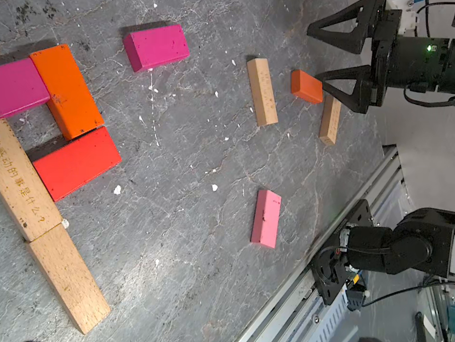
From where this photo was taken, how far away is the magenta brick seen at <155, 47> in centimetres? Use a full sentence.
The magenta brick seen at <155, 47> sits 29 cm from the camera.
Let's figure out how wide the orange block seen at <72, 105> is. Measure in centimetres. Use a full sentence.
The estimated width of the orange block seen at <72, 105> is 3 cm.
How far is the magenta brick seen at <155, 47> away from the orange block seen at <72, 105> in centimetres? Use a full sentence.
The orange block seen at <72, 105> lies at a distance from the magenta brick seen at <155, 47> of about 10 cm.
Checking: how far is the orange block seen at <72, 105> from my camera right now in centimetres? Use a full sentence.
The distance from the camera to the orange block seen at <72, 105> is 24 cm.
